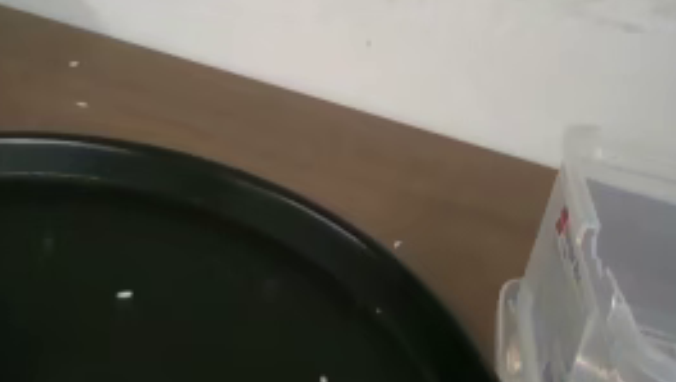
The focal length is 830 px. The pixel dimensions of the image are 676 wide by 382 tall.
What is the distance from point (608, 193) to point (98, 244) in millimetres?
251

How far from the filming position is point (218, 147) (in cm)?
53.1

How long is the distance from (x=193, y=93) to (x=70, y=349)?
28.6cm

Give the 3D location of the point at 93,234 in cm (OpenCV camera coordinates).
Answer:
(-12.4, 2.2, 41.1)

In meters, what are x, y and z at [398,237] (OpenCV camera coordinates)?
(0.034, 0.027, 0.490)

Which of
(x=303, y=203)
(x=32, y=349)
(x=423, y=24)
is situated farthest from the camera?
(x=423, y=24)

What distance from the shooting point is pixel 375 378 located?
0.370 meters

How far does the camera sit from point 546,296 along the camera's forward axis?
36.8 cm

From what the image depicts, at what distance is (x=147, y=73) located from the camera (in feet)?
1.975

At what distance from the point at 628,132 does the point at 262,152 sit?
0.867 feet

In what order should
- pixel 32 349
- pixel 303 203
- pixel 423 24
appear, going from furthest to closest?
pixel 423 24, pixel 303 203, pixel 32 349

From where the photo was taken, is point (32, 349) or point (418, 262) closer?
point (32, 349)

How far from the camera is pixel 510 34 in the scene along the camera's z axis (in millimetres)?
592

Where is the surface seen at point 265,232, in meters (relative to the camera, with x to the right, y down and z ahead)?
(-0.040, 0.022, 0.448)

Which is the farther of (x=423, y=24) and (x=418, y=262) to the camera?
(x=423, y=24)

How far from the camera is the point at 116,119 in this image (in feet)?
1.745

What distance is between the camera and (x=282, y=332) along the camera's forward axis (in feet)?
1.249

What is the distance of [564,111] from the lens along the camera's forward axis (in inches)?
24.00

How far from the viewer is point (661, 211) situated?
1.385 feet

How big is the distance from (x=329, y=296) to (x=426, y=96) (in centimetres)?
25.5

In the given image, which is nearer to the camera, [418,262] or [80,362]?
[80,362]

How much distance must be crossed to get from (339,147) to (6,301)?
0.898 ft

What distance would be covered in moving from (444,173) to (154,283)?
252 mm
